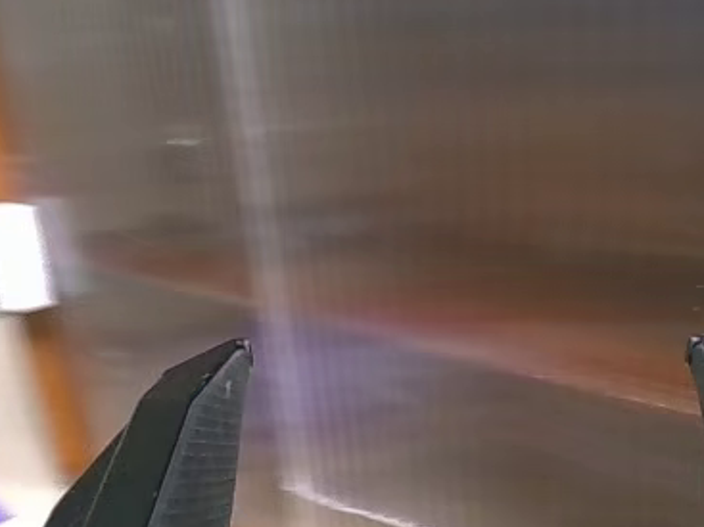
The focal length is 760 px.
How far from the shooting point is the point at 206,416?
90mm

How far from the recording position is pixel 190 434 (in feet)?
0.275

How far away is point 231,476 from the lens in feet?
0.322

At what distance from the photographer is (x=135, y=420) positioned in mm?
84
